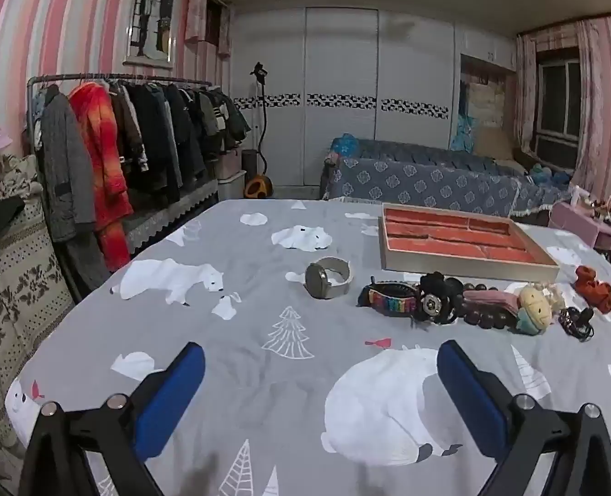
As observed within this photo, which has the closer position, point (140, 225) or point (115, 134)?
point (115, 134)

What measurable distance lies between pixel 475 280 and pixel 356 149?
2685 mm

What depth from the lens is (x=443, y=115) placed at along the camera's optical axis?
3.056 meters

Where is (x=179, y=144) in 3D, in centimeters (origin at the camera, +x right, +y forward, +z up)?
(-86.8, 170.2, 71.6)

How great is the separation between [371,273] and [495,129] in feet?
12.904

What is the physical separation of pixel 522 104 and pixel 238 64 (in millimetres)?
3722

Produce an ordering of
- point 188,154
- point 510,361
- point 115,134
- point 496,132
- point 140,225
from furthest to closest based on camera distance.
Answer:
point 496,132 > point 188,154 > point 140,225 > point 115,134 > point 510,361

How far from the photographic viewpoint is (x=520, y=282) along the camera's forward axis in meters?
0.370

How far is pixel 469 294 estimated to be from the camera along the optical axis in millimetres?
321

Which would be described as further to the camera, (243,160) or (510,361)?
(243,160)

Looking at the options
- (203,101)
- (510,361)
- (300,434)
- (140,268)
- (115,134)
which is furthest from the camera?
(203,101)

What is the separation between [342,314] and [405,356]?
94 millimetres

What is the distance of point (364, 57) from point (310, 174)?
1.751 metres

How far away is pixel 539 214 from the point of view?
1518 millimetres

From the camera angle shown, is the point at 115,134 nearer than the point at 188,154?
Yes

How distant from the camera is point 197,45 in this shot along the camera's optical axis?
2361 mm

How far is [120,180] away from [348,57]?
10.293 feet

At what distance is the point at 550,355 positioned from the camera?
218 mm

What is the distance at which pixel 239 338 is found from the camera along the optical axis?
0.934 ft

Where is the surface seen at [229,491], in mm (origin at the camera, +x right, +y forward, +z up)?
(-56, 136, -169)

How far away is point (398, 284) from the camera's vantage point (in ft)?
1.066

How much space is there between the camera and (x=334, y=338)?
28.6 centimetres

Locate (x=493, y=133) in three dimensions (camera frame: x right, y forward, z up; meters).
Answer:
(2.517, 2.968, 1.596)
